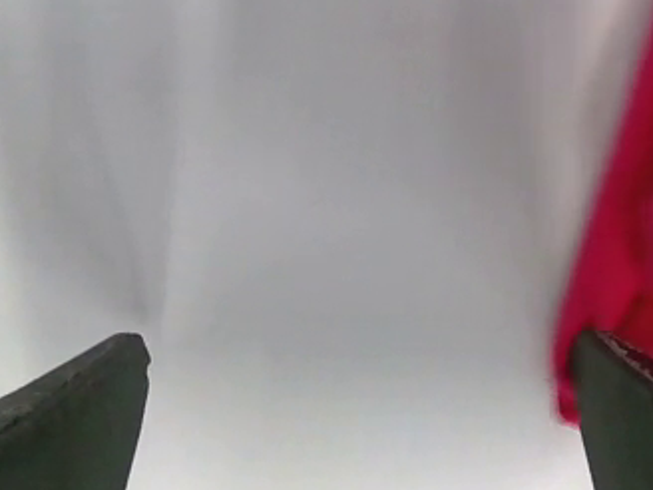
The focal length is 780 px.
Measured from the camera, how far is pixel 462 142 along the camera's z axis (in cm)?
14.4

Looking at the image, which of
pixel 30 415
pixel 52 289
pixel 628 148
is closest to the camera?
pixel 30 415

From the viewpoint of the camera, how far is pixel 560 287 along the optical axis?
152 mm

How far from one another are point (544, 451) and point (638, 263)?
0.05 m

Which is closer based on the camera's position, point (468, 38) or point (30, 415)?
point (30, 415)

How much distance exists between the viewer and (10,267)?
158 millimetres

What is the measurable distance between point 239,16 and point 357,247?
0.157 feet

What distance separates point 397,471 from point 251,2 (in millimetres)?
101

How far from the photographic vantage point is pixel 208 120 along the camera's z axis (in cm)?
14.6

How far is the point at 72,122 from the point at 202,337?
0.160 feet

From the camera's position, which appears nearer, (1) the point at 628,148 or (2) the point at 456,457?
(1) the point at 628,148

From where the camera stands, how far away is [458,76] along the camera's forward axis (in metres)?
0.14

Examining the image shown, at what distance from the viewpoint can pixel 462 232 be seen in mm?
149

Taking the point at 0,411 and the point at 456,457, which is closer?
the point at 0,411

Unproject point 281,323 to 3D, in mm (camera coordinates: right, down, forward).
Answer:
(-9, 16, 158)

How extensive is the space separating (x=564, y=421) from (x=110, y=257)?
0.326 ft

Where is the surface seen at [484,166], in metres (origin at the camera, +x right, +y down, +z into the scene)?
(0.030, -0.015, 0.145)

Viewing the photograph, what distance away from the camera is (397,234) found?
150 mm

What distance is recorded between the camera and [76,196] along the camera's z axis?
5.98 inches

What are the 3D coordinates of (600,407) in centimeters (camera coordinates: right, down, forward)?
(4.7, 2.8, 13.0)

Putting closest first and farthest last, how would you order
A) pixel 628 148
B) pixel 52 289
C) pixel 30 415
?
pixel 30 415 < pixel 628 148 < pixel 52 289

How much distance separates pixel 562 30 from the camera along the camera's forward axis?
13.6cm
